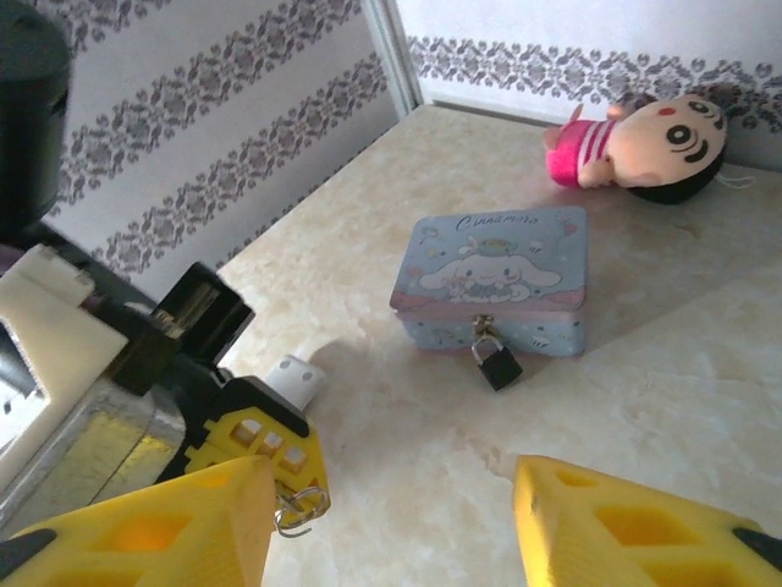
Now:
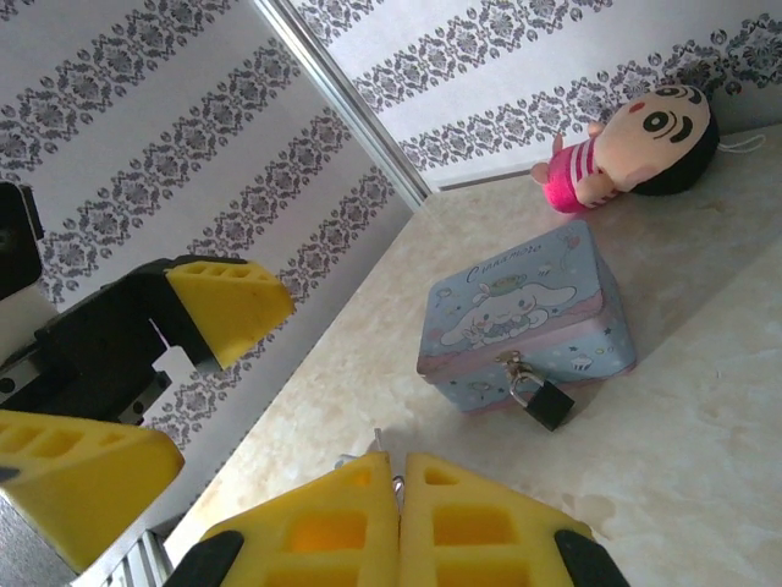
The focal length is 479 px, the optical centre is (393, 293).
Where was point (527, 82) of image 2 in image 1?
[568, 32]
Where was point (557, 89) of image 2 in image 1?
[594, 53]
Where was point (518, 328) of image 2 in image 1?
[499, 296]
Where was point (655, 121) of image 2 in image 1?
[678, 134]
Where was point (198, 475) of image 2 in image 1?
hidden
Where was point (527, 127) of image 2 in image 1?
[547, 77]
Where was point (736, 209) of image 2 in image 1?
[708, 240]
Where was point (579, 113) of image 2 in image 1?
[604, 85]
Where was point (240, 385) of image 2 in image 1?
[179, 247]
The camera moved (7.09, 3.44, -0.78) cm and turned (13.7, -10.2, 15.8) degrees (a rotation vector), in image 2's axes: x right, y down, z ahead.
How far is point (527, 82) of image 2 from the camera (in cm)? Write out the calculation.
In image 1: (568, 32)
Lens distortion: small
Without the rotation = (568, 32) rotated by (-13.7, 10.2, -15.8) degrees = (584, 107)
Parallax in x = 584 - 527 = 57 px
Pixels from centre = 584 - 393 = 191 px
Depth = (focal length · move right - pixels from centre · move ahead) / parallax = (479 · 7.09 - 191 · (-0.78)) / 57 = (3396.11 - (-148.98)) / 57 = 3545.09 / 57 = 62.2 cm
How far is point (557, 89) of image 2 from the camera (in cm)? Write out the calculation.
In image 1: (594, 53)
Lens distortion: small
Without the rotation = (594, 53) rotated by (-13.7, 10.2, -15.8) degrees = (617, 115)
Parallax in x = 617 - 557 = 60 px
Pixels from centre = 617 - 393 = 224 px
Depth = (focal length · move right - pixels from centre · move ahead) / parallax = (479 · 7.09 - 224 · (-0.78)) / 60 = (3396.11 - (-174.72)) / 60 = 3570.83 / 60 = 59.5 cm
